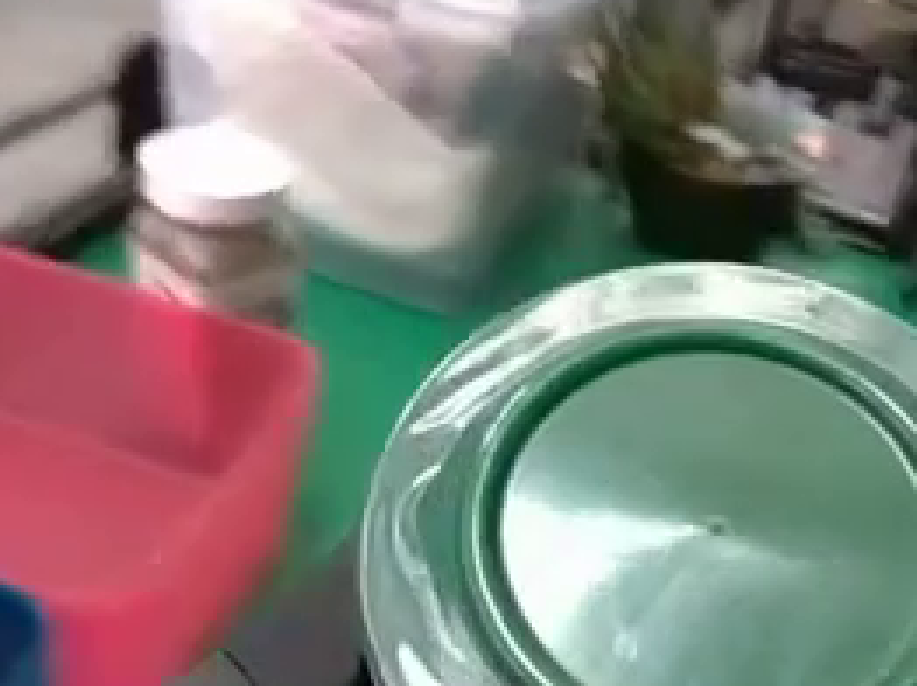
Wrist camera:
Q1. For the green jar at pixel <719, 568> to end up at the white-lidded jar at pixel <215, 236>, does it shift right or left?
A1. Left

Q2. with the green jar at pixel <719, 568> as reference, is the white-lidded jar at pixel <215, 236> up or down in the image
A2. Up

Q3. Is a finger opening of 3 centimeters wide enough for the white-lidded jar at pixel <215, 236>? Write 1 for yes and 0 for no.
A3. 0

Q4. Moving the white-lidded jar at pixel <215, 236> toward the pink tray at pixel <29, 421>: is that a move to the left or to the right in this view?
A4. Left

